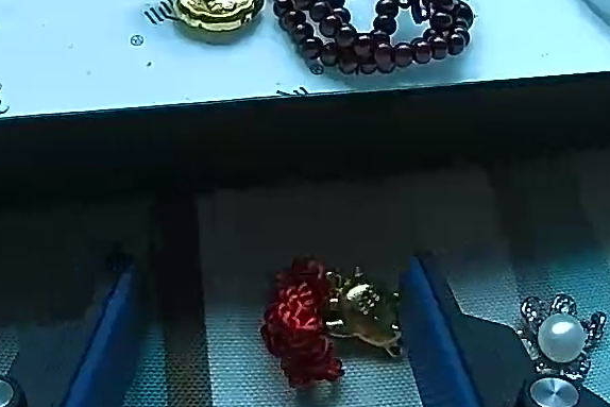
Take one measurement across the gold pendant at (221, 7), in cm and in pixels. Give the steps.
Physical size: about 2.1 cm
Opposite edges: (175, 7), (261, 7)
Size in the image = 261 - 175 = 86 px
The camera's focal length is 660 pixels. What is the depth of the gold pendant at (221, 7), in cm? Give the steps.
Depth = focal length * physical size / size in the image = 660 * 2.1 / 86 = 16.1 cm
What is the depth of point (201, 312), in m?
0.13
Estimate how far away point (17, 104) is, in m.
0.15
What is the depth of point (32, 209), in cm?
13.5
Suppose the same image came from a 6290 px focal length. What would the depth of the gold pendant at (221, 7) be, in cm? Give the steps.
Depth = focal length * physical size / size in the image = 6290 * 2.1 / 86 = 153.6 cm
